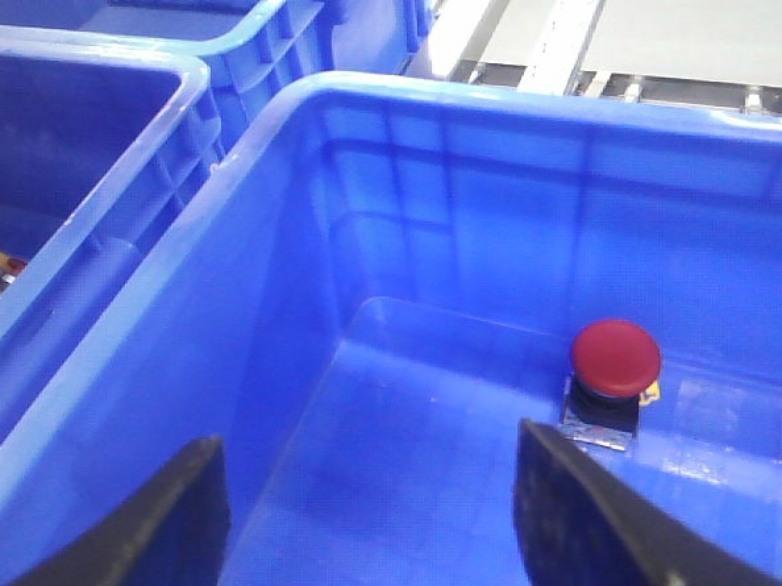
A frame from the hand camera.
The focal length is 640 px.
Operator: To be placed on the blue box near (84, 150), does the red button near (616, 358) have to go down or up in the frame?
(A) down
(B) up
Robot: (B)
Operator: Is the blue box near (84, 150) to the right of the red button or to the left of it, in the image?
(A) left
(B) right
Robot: (A)
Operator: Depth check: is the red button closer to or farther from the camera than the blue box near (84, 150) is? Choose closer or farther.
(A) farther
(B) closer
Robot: (B)
